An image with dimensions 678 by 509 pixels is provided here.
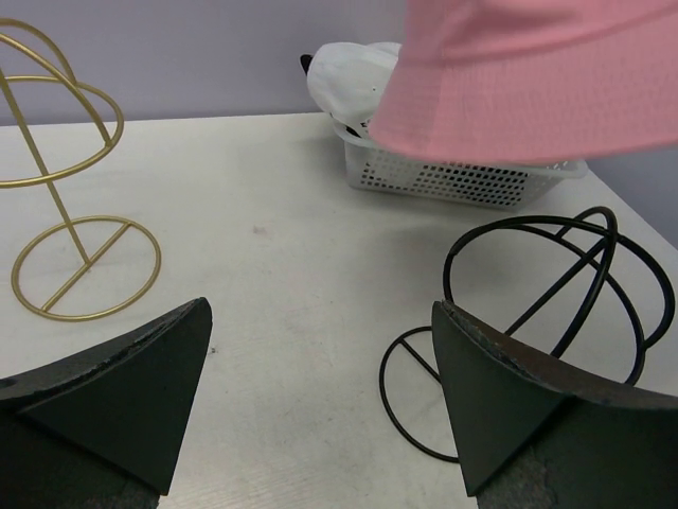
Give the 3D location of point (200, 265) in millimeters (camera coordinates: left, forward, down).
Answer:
(156, 478, 7)

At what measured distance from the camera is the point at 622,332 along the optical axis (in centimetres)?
51.5

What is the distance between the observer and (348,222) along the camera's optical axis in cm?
56.3

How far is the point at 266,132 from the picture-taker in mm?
666

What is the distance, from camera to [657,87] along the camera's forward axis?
189 millimetres

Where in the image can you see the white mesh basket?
(466, 179)

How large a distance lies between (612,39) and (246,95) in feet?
1.87

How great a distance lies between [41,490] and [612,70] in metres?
0.26

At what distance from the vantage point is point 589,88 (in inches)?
8.00

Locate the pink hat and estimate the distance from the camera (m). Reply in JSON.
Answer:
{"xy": [530, 75], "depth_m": 0.217}

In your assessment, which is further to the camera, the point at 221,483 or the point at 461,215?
the point at 461,215

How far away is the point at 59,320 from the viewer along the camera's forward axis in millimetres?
407

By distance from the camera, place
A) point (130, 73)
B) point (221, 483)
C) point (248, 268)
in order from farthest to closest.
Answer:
point (130, 73) → point (248, 268) → point (221, 483)

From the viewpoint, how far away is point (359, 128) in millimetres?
497

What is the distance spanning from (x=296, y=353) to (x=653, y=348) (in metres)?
0.44

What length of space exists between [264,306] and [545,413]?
15.95 inches

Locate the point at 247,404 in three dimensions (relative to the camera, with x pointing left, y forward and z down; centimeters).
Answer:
(8.3, 38.5, 13.5)

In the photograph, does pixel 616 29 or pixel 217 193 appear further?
pixel 217 193

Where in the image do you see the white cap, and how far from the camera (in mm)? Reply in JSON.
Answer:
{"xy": [356, 80], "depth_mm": 475}

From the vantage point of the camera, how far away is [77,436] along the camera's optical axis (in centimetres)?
7.4
